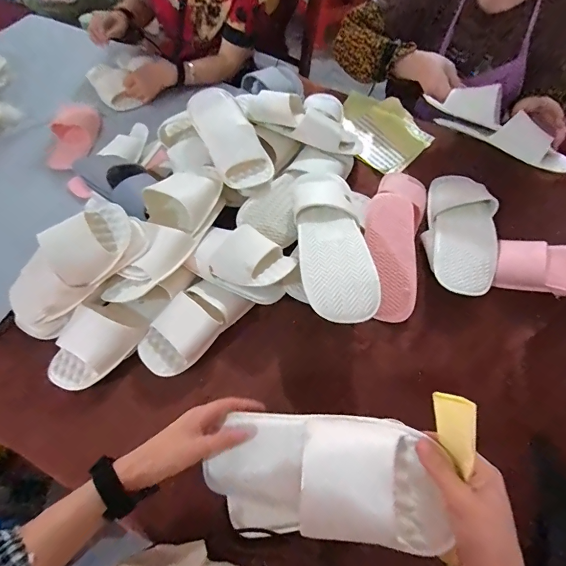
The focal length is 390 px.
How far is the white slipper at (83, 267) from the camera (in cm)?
61.8
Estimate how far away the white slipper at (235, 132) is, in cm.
74.9
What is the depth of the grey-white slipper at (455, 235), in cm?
73.5
